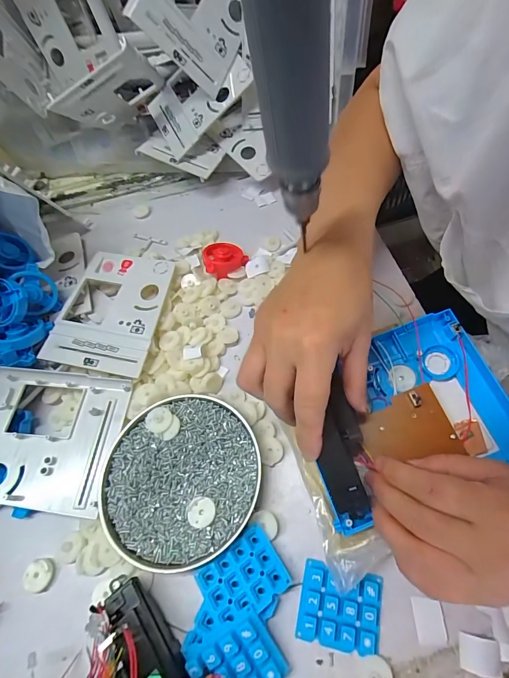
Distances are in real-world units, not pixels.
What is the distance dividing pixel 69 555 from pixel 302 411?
9.73 inches

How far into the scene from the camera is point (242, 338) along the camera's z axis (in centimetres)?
38.5

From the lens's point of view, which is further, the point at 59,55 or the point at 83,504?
the point at 59,55

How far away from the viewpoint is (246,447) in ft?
1.035

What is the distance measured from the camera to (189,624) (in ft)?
0.910

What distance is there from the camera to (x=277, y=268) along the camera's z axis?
1.360 feet

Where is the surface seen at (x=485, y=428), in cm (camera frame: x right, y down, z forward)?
(18.9, 7.3, 26.7)

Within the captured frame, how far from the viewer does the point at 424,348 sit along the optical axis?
0.974 feet

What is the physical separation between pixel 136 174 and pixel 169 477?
439 millimetres

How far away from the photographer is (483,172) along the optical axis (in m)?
0.240

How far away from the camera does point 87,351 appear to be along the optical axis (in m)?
0.376

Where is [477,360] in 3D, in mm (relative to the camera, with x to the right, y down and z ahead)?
(193, 19, 282)

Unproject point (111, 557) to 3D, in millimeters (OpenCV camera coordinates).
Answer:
(-114, 177, 298)

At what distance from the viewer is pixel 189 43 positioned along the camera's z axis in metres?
0.417

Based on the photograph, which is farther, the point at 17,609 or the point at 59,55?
the point at 59,55

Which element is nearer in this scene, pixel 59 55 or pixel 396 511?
pixel 396 511

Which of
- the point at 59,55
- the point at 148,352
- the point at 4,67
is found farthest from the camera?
the point at 59,55

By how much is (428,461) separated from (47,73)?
690 millimetres

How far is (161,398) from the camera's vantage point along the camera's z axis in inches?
13.39

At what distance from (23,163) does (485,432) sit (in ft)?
2.197

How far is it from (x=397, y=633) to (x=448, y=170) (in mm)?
354

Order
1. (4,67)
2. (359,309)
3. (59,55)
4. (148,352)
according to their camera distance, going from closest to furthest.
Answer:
1. (359,309)
2. (148,352)
3. (4,67)
4. (59,55)

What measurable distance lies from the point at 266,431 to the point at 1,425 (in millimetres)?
244
